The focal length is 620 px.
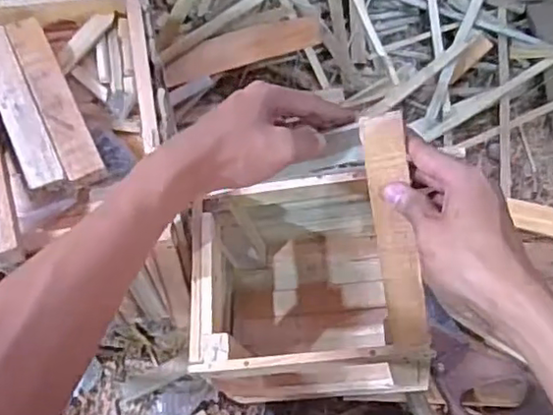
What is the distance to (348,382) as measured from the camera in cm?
62.6

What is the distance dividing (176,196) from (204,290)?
0.205 m

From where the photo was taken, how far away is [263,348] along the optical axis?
665 mm

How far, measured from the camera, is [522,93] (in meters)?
0.906

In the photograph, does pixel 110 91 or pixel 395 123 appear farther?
pixel 110 91

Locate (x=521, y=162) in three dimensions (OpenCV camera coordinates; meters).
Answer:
(0.348, -0.064, 0.870)

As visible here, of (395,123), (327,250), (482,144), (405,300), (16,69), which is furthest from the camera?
(482,144)

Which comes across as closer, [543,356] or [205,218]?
[543,356]

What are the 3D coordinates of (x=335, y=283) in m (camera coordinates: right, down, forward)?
(0.064, 0.083, 0.675)

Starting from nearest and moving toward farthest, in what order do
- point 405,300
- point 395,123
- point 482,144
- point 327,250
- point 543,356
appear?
1. point 543,356
2. point 395,123
3. point 405,300
4. point 327,250
5. point 482,144

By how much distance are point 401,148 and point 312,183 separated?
6.33 inches

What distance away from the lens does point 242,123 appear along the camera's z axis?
1.268 feet

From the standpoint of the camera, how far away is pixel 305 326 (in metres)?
0.668

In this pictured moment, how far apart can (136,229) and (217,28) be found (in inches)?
24.53

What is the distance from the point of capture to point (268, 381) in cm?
62.8

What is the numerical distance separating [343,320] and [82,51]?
14.75 inches

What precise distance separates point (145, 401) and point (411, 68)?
0.584m

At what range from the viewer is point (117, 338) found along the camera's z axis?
0.769 meters

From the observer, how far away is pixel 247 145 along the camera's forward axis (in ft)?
1.268

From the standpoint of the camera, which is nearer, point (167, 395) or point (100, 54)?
point (100, 54)

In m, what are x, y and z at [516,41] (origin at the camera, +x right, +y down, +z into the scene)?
(0.366, -0.253, 0.935)

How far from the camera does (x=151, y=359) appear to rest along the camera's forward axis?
75.8 centimetres

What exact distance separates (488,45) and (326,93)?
25.9cm
